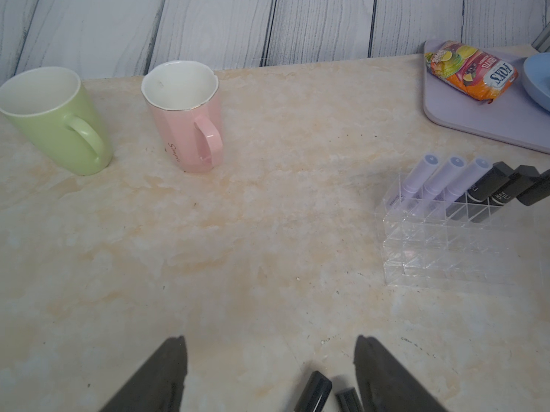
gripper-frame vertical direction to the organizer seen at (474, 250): down
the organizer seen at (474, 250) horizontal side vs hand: right
